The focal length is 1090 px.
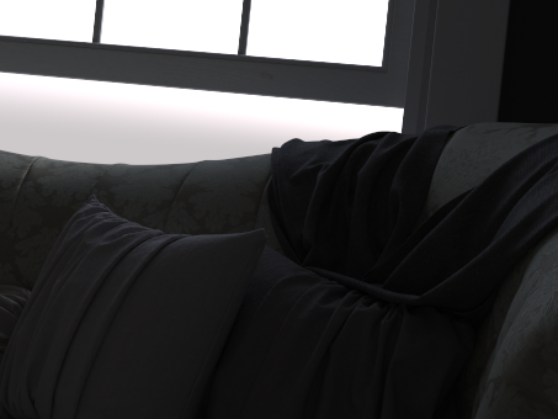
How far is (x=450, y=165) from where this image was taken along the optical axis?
209cm

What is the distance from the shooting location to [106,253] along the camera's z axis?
2.09 m

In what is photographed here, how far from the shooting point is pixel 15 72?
311 cm

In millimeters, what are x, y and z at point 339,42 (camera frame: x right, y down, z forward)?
(163, -451, 2940)

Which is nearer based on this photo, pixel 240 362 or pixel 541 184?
pixel 541 184

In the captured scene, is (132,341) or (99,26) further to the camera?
(99,26)

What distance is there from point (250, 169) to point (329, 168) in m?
0.24

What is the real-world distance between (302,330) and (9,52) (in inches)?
62.4

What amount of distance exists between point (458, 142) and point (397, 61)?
0.79 metres

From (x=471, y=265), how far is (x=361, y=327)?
247 mm

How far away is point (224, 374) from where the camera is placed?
197 cm

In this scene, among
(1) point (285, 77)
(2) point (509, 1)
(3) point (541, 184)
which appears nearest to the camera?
(3) point (541, 184)

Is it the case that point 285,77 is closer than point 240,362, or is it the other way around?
point 240,362

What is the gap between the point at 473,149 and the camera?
6.81 feet

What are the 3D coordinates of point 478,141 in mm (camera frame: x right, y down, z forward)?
(384, -132, 2100)

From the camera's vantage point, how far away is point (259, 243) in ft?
6.54

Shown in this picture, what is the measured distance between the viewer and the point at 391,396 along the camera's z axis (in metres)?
1.80

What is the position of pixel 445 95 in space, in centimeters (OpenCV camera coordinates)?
(42, -29, 277)

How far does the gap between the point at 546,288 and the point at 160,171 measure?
1305 mm

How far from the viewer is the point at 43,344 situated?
6.73ft

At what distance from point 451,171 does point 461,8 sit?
824mm

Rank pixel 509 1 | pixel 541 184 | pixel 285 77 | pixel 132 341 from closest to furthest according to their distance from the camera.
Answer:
pixel 541 184 → pixel 132 341 → pixel 509 1 → pixel 285 77

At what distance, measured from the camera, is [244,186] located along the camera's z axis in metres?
2.37
